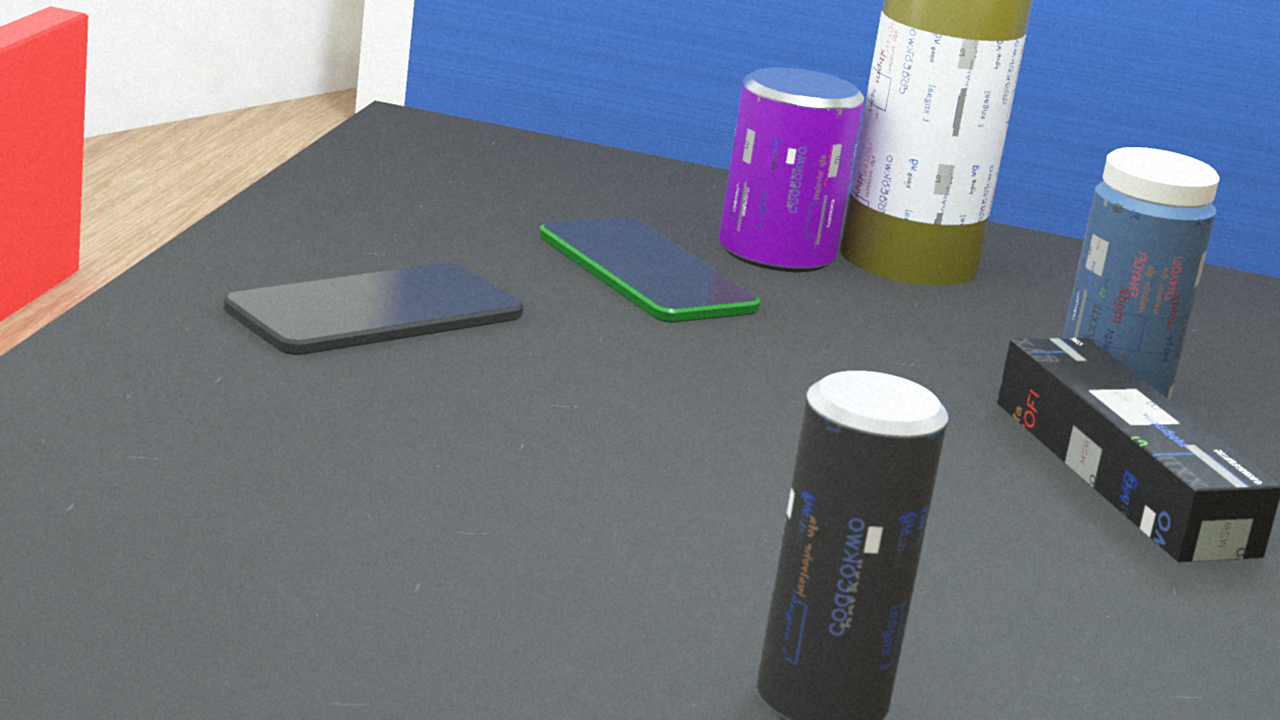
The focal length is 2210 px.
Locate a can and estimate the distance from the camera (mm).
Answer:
(790, 169), 1316 mm

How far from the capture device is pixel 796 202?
1.324 meters

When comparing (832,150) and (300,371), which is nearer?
(300,371)

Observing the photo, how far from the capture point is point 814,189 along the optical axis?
1323 millimetres

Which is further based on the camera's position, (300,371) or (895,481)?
(300,371)

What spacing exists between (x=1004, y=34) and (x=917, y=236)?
5.21 inches

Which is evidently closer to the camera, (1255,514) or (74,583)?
(74,583)

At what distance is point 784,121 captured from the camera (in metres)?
1.307

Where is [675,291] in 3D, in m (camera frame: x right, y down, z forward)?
(0.020, -0.039, 1.263)

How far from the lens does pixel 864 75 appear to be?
159.2 centimetres

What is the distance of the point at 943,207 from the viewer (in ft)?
4.390

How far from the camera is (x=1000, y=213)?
160.4 cm

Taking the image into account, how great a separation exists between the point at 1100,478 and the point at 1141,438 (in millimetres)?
36

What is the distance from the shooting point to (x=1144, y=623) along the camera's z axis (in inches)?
38.36

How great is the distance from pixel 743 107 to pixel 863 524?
559 mm

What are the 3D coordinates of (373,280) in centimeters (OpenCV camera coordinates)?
(-14.7, -4.4, 121.6)

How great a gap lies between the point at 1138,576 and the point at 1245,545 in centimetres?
6.5

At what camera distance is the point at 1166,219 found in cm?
115.9

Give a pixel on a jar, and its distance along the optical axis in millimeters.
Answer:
(1144, 260), 1169 millimeters
